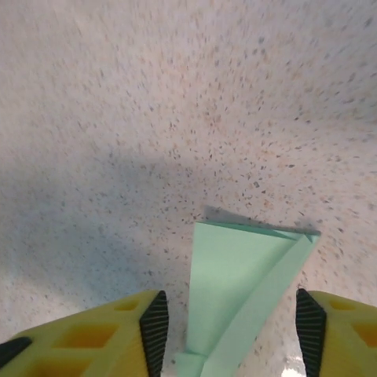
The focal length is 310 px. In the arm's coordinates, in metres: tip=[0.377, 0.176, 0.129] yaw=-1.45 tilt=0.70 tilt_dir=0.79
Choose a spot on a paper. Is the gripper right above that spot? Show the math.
Paper: pixel (231, 291)
Where the gripper would land: (317, 256)
Offset right in the image ~ -0.064 m
Offset up in the image ~ -0.029 m
Image right, in the arm's axes = (cos(yaw), sin(yaw)) = (cos(-1.45), sin(-1.45)) = (0.121, -0.993)
Image up, in the arm's axes = (-sin(yaw), cos(yaw)) = (0.993, 0.121)
Move = offset right * image right + offset up * image up = -0.064 * (0.121, -0.993) + (-0.029) * (0.993, 0.121) = (-0.037, 0.060) m
Target = tip + move = (0.377, 0.176) + (-0.037, 0.060) = (0.340, 0.236) m
Distance to move = sqrt((-0.037)**2 + 0.060**2) = 0.070 m
Lined up (within 0.02 m)? 0.070 >= 0.02, so no
